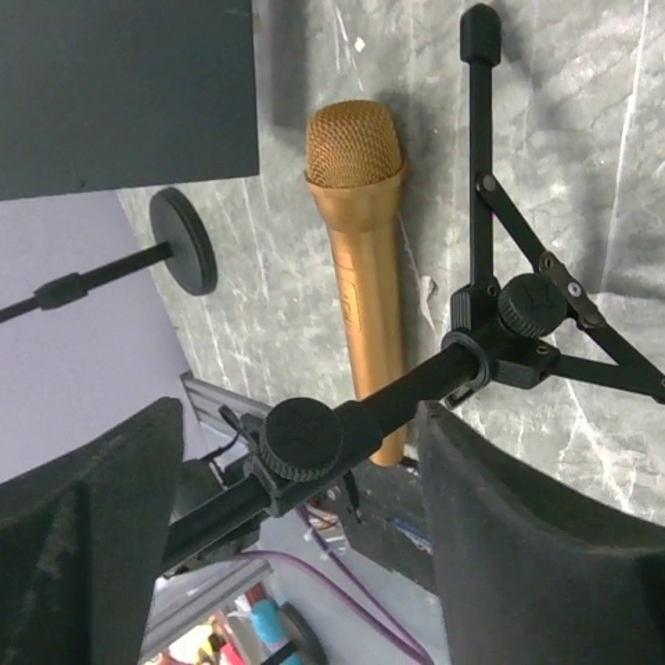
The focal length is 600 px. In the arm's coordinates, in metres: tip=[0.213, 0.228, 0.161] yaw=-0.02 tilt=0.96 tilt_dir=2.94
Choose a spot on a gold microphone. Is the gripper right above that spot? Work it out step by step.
Gold microphone: pixel (356, 166)
Where the gripper would land: (645, 224)
Gap right in the picture ≈ -0.114 m
Gap up in the picture ≈ -0.011 m, ignoring height (the point only appears above the landing spot because of the viewpoint)
Picture right, in the arm's axes = (cos(yaw), sin(yaw)) = (cos(-0.02), sin(-0.02)) = (1.000, -0.020)
Picture up, in the arm's axes = (-sin(yaw), cos(yaw)) = (0.020, 1.000)
Move = gap right · picture right + gap up · picture up = -0.114 · (1.000, -0.020) + (-0.011) · (0.020, 1.000) = (-0.114, -0.009) m
New position = tip + move = (0.213, 0.228) + (-0.114, -0.009) = (0.099, 0.219) m
Distance to move = √((-0.114)² + (-0.009)²) = 0.114 m
Lined up (within 0.02 m)? 0.114 ≥ 0.02, so no
